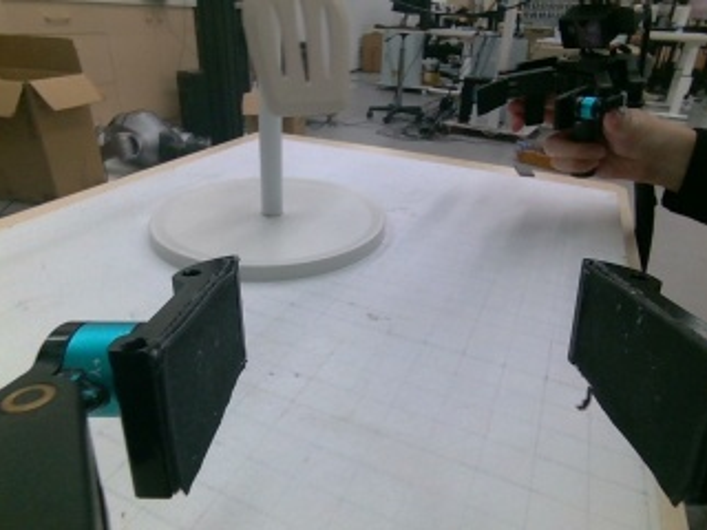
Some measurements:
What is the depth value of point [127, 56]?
2.85 m.
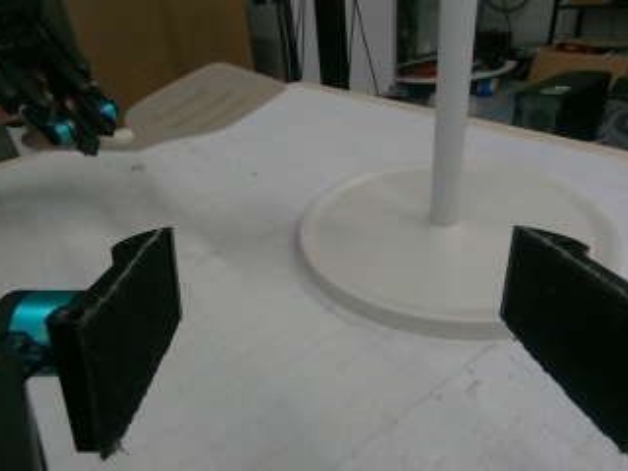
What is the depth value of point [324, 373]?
0.22 m.
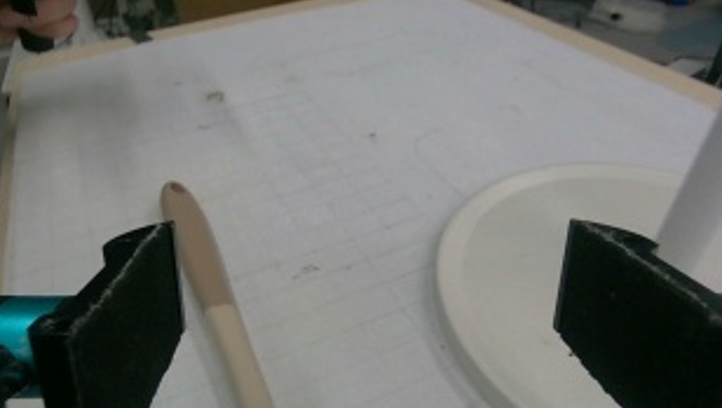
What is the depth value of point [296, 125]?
0.41 m.
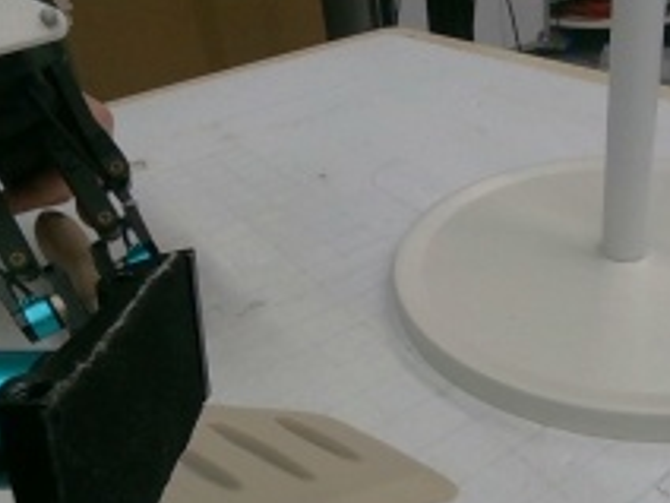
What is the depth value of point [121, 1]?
1.84 m.
